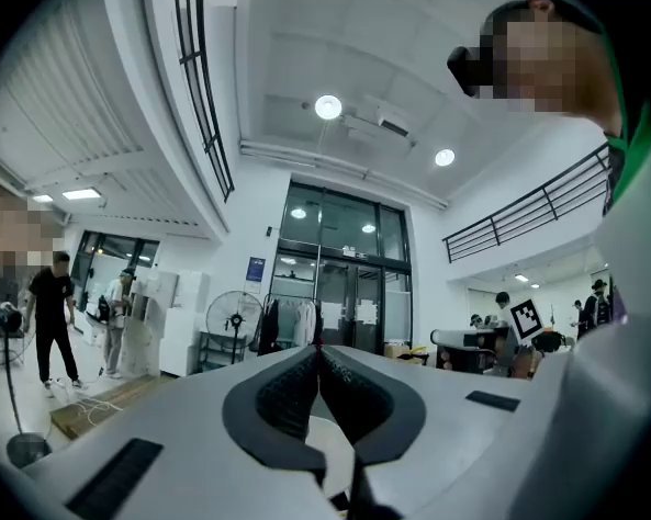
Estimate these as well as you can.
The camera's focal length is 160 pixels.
Checking: how far is point (178, 235) from my camera right now? [metres] Answer in JSON.
=> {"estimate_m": 2.88}
Between point (245, 228) and point (299, 328), how far is it? [metres] Answer in JSON.
=> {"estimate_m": 2.42}
At what distance from the camera does point (299, 328) appear? [metres] Answer in JSON.
=> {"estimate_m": 2.95}
distance from camera to point (191, 360)? [metres] Answer in JSON.
=> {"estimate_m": 2.02}
Is point (386, 341) or point (245, 228) the nearer one? Answer in JSON.
=> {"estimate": "point (245, 228)"}
Who's farther from the camera here, point (220, 228) or point (176, 192)? Answer in JSON.
=> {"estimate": "point (220, 228)"}
